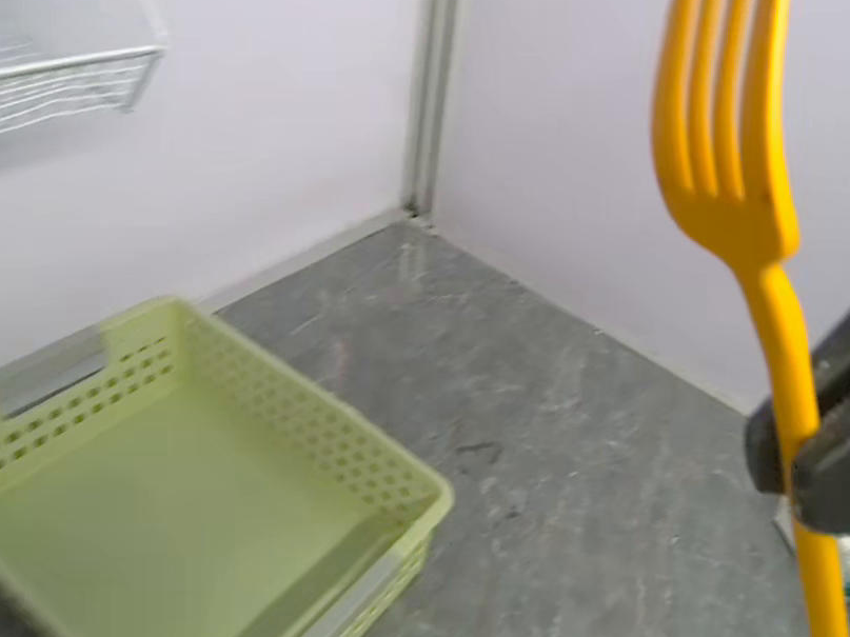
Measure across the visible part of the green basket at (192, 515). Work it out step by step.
Physical size ≈ 22.1 cm
Edges: (36, 628), (293, 371)
Size in the image = √((293 − 36)² + (628 − 371)²) = 363 px
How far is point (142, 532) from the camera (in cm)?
50.3
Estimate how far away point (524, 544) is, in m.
0.564
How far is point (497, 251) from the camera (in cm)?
92.0
